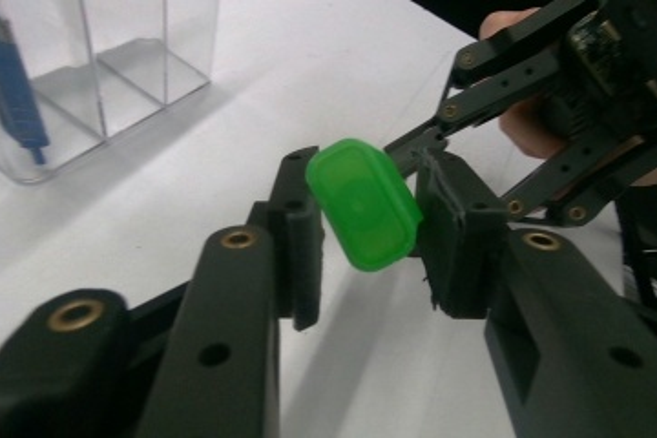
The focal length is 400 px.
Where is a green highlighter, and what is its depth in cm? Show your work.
Position in the image: (364, 198)
Edge pixels: (335, 145), (397, 259)
Size in the image = sqrt((397 - 335)^2 + (259 - 145)^2) = 130 px
Real size ≈ 3.0 cm
Distance from the camera = focal length * real size / size in the image = 400 * 3.0 / 130 = 9.2 cm
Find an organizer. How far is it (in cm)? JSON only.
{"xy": [73, 68], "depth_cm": 16.4}
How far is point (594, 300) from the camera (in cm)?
6.2
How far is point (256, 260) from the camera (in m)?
0.070
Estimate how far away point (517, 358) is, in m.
0.073
